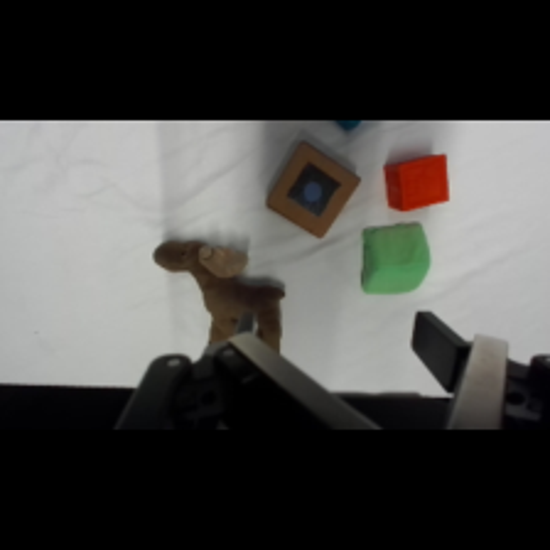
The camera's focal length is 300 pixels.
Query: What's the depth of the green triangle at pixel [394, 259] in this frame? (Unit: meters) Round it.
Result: About 0.40 m from the camera.
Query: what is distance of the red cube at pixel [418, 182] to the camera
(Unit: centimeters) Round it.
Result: It's roughly 36 cm from the lens.
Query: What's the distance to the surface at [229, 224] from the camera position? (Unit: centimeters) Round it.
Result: I'd say 43 cm.
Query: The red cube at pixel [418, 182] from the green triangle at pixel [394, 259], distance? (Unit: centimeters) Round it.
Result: I'd say 10 cm.
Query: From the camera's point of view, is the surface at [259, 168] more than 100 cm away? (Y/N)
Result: N
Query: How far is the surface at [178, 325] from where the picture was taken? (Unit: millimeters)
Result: 481 mm, roughly.
